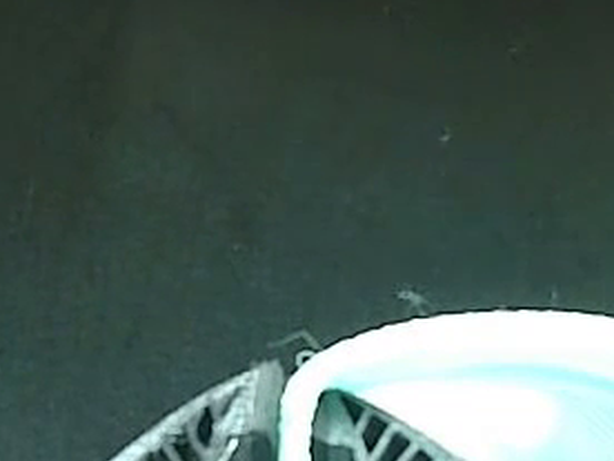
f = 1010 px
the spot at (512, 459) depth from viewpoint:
158 millimeters
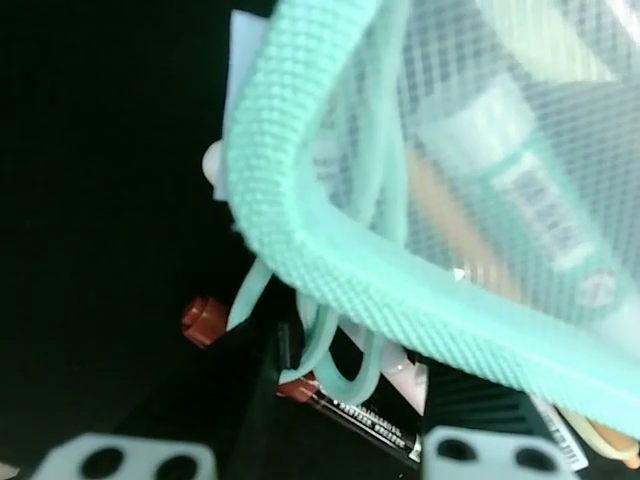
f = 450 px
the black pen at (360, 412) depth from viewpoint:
150 millimeters
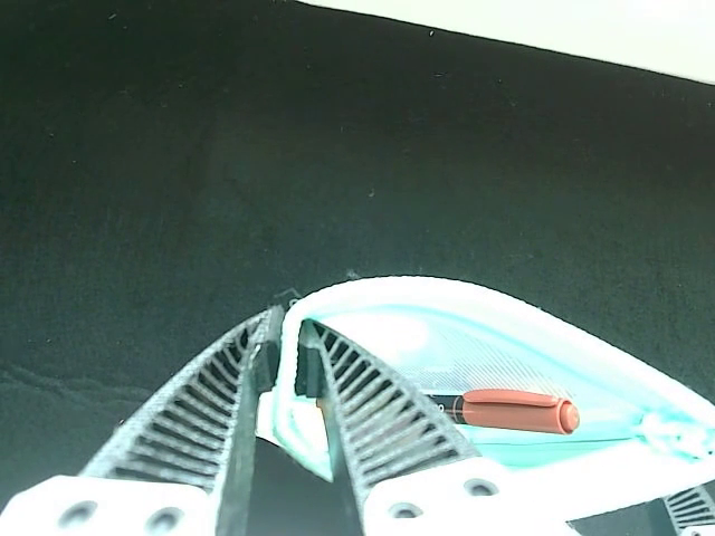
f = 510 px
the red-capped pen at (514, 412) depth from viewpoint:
154 millimeters
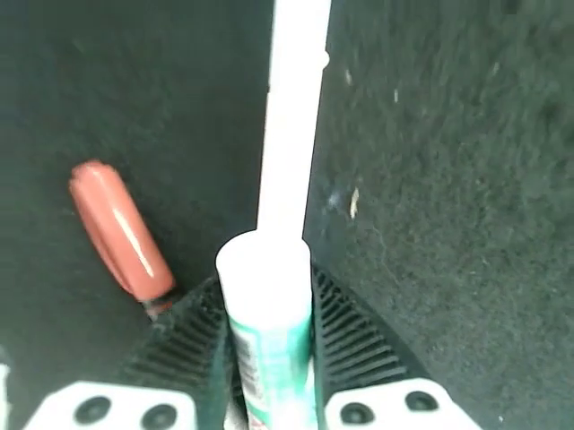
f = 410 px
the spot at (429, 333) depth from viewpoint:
147 millimeters
